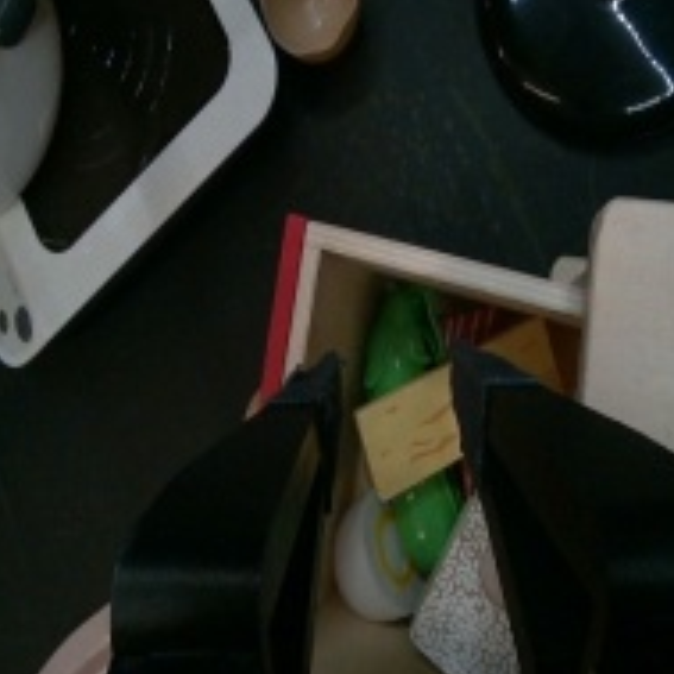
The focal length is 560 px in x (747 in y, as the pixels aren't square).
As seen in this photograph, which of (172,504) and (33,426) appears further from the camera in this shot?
(33,426)

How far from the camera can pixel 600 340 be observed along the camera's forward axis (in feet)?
0.443

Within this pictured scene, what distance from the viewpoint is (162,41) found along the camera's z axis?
246mm

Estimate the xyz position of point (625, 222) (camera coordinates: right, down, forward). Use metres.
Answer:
(0.072, -0.021, 0.134)

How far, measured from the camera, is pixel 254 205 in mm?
275

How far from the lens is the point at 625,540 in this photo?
0.071 metres

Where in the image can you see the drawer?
(294,319)

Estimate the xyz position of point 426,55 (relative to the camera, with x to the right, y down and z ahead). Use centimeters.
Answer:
(4.1, -9.8, 25.4)

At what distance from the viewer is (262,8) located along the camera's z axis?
0.245 meters

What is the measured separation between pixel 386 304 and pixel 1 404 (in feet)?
0.739

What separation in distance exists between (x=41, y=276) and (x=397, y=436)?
0.570ft

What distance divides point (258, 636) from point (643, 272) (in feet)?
0.367

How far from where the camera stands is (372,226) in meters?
0.259

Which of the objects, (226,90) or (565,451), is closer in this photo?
(565,451)

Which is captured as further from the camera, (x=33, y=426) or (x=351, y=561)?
(x=33, y=426)

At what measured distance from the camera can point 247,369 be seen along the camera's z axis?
0.275 m

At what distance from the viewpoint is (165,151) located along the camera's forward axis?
0.797ft

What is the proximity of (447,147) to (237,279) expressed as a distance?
0.365 ft
